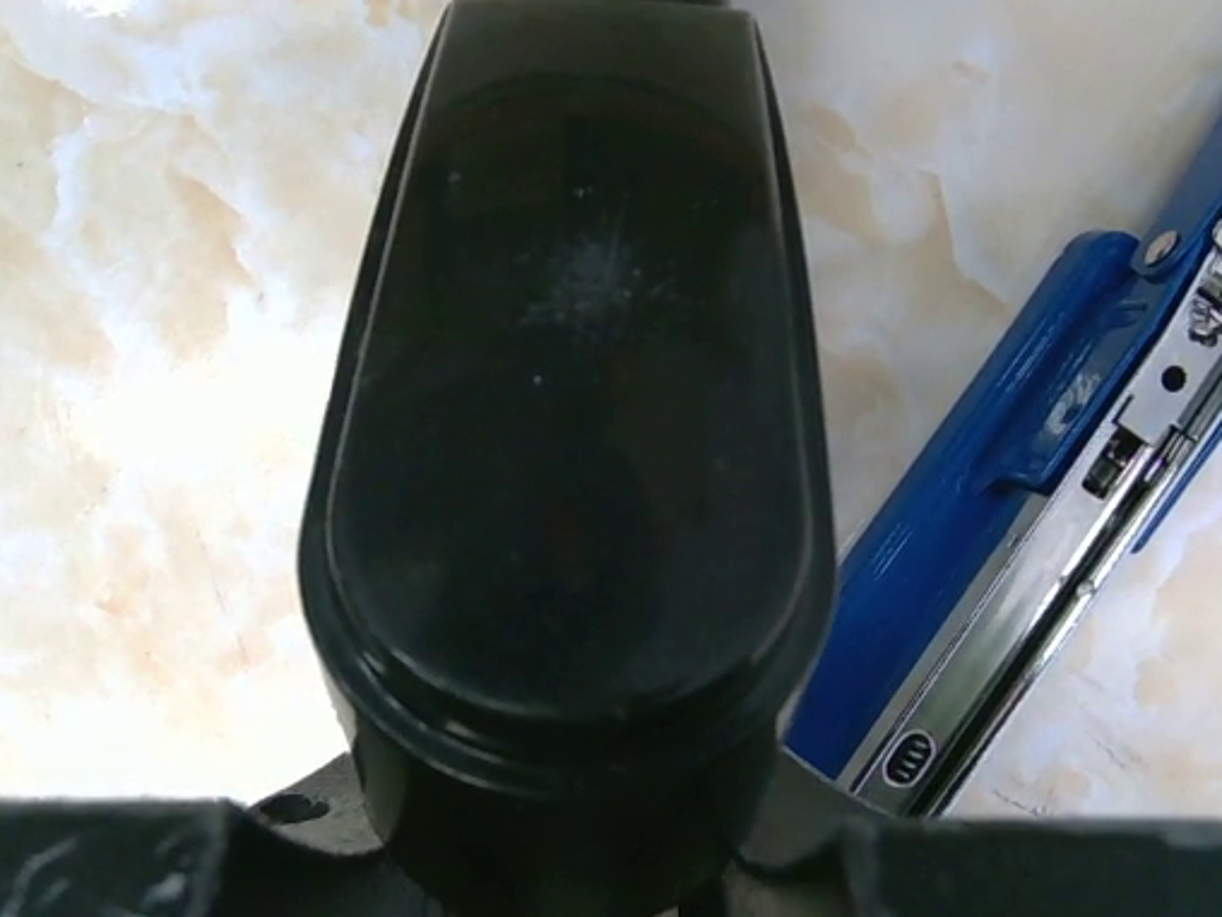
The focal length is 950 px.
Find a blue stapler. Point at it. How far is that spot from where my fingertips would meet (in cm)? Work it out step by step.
Where the fingertips would meet: at (577, 634), depth ~ 14.9 cm
Blue stapler: at (1143, 342), depth ~ 14.0 cm
Forward = object depth - fingertip depth = 14.0 - 14.9 = -0.9 cm
Right of the fingertips ~ 8.5 cm
Down from the fingertips ~ -4.5 cm
Distance = sqrt(forward**2 + right**2 + down**2) = sqrt((-0.9)**2 + 8.5**2 + (-4.5)**2) = 9.7 cm
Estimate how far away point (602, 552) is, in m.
0.06
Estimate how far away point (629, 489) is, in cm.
6.4
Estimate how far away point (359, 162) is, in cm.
16.2
